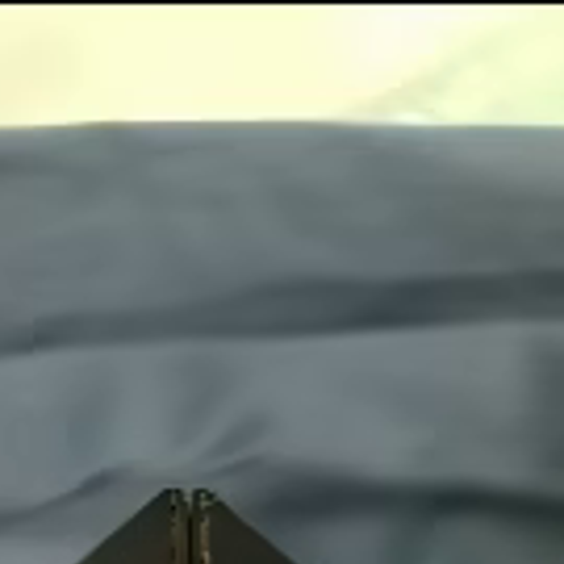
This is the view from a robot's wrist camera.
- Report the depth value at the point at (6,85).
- 0.240 meters.
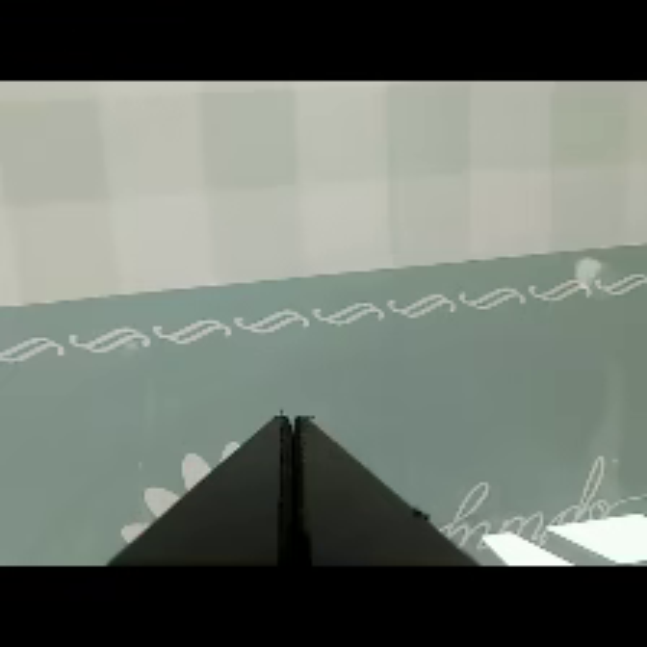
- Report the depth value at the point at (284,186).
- 0.294 meters.
